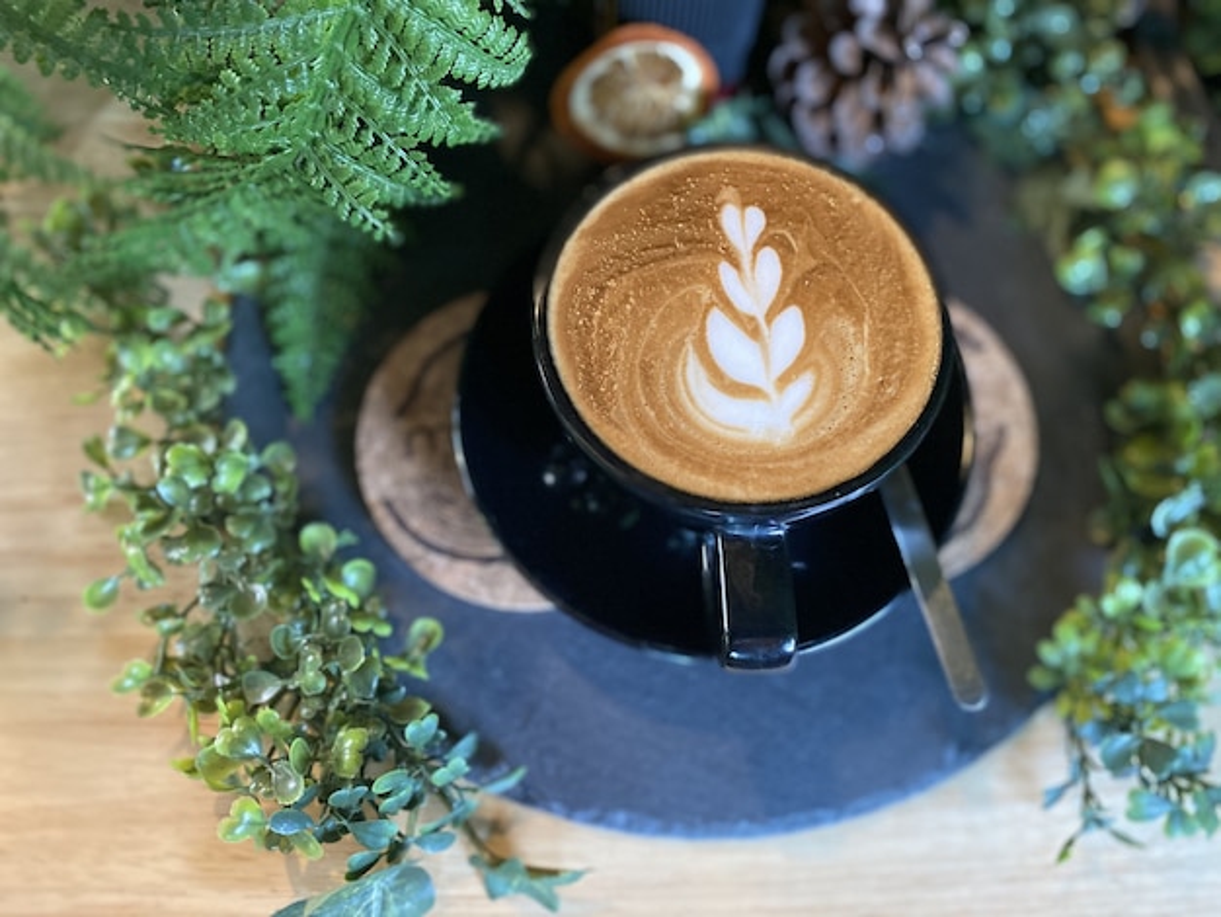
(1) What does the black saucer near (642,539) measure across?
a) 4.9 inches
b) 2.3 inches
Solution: a) 4.9 inches
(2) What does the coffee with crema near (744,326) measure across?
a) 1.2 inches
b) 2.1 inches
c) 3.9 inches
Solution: c) 3.9 inches
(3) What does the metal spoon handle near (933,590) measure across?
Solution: 0.4 inches
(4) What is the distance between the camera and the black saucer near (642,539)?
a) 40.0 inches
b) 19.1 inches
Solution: b) 19.1 inches
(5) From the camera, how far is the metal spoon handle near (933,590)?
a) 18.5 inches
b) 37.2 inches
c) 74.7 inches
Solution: a) 18.5 inches
